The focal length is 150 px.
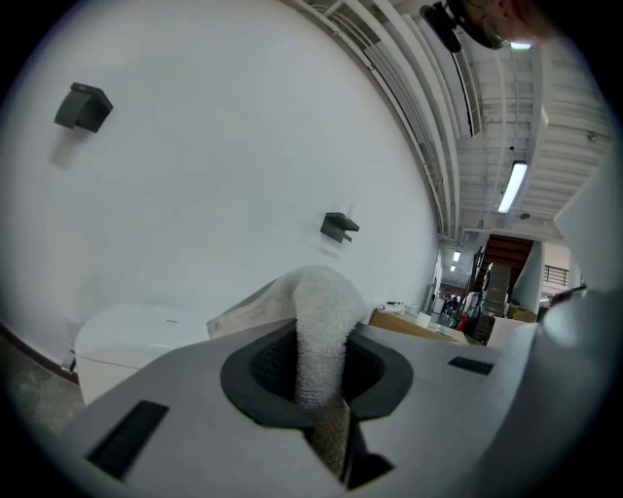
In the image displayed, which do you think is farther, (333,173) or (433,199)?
(433,199)

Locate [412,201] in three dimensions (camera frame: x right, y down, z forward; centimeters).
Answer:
(127.7, -58.8, 159.2)

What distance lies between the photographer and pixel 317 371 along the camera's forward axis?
7.1 cm

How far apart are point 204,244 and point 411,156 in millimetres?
2296

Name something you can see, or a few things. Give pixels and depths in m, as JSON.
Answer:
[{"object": "cloth", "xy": [321, 322], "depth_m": 0.080}]

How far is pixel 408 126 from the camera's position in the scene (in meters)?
1.183

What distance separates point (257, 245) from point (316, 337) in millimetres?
535

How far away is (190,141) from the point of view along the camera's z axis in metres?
0.348

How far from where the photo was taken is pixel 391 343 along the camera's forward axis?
0.213 ft

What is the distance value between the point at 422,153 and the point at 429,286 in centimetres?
332.7

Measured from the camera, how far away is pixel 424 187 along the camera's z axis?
1987 mm

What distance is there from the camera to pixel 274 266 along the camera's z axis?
62.1 centimetres

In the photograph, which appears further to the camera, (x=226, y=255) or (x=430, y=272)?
(x=430, y=272)

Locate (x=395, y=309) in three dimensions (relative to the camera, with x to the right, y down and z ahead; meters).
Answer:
(0.828, 0.603, 1.258)

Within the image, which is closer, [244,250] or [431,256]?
[244,250]

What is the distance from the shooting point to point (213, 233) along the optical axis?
0.458 meters

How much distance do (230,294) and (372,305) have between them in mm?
1194

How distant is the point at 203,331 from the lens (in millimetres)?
459
